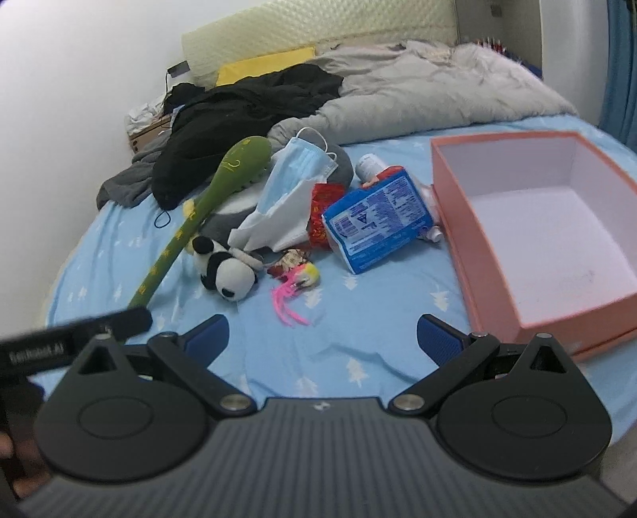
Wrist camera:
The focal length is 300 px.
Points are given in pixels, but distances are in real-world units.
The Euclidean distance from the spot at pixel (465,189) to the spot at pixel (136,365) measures 20.4 inches.
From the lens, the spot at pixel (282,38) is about 60.8 inches away.
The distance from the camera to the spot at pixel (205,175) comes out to 27.2 inches.
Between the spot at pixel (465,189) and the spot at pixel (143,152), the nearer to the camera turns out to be the spot at pixel (465,189).
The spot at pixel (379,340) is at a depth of 12.8 inches.
